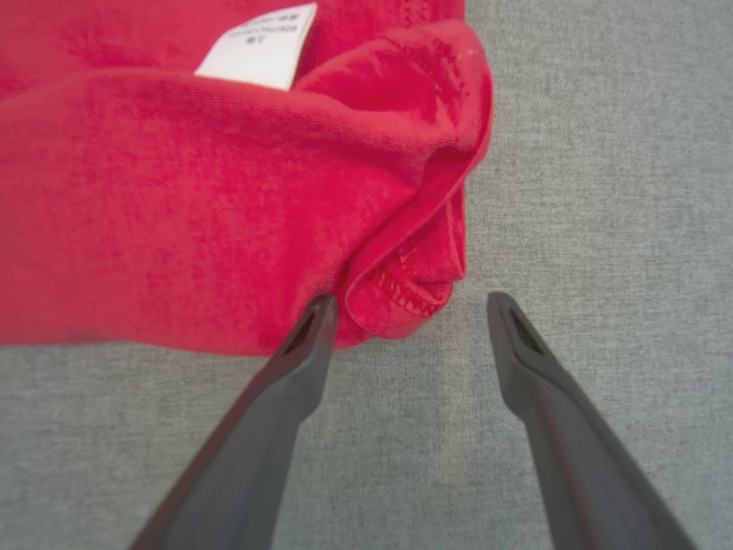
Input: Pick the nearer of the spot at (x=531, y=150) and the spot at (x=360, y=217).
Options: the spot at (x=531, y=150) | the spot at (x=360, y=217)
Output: the spot at (x=360, y=217)
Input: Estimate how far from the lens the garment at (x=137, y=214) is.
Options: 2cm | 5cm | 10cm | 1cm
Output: 10cm
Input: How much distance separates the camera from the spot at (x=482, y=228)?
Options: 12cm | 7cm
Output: 12cm
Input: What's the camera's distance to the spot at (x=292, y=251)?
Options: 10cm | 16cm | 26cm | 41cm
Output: 10cm
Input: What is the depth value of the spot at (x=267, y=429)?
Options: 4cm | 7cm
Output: 7cm
